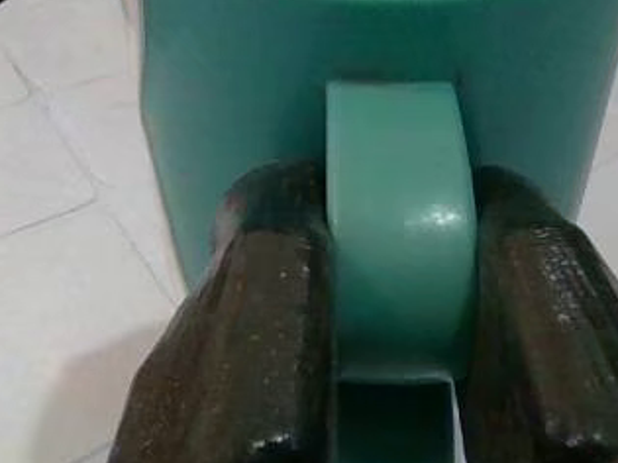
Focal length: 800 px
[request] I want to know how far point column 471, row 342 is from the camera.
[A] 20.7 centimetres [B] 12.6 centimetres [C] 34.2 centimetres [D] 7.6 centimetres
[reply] D
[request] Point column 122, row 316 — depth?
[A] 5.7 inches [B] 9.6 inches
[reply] B
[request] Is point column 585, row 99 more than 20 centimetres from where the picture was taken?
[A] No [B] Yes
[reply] A
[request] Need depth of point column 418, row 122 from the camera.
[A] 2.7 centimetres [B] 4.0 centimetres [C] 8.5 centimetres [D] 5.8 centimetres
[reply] C
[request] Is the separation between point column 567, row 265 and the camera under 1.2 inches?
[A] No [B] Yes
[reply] A
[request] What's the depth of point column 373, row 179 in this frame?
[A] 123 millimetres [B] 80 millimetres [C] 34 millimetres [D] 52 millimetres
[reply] B
